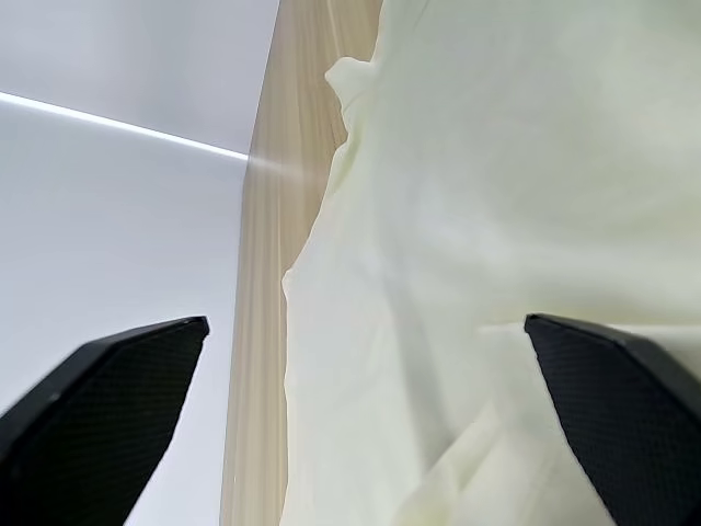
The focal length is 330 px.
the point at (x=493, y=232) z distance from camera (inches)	5.6
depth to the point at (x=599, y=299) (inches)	4.1
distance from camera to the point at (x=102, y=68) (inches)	29.0
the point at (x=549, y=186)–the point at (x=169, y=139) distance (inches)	40.2
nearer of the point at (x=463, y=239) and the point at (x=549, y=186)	point at (x=549, y=186)
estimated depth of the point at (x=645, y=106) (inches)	3.9
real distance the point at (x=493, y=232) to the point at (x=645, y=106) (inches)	2.4
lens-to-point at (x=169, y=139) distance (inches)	35.1
